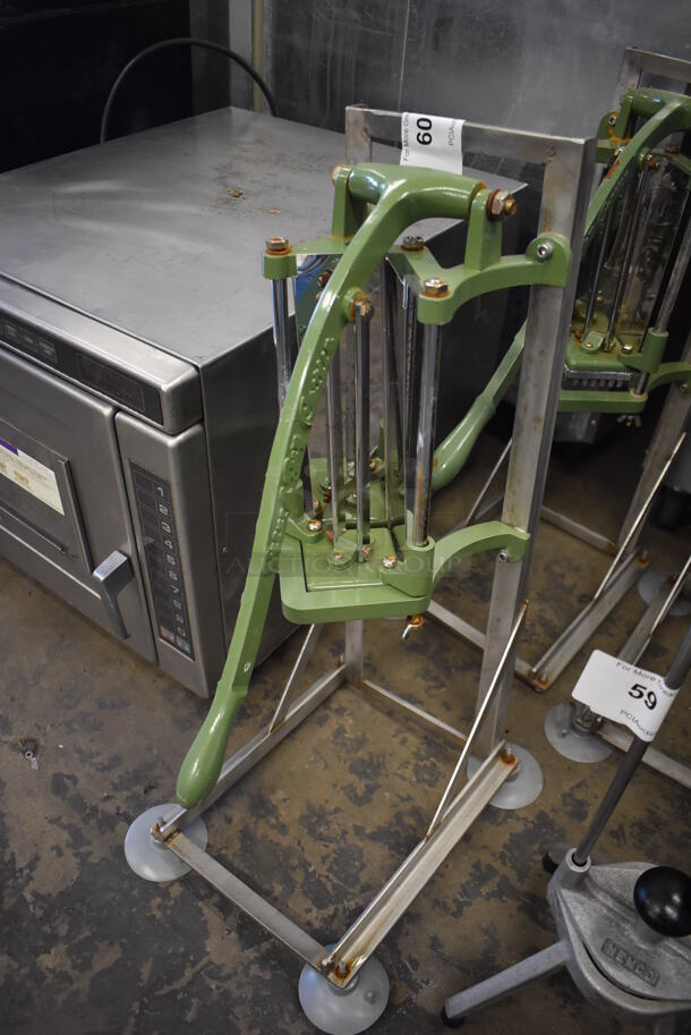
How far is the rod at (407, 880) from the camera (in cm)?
78.9
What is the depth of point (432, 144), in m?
0.615
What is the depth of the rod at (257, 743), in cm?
91.2
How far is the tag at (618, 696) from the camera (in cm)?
53.0
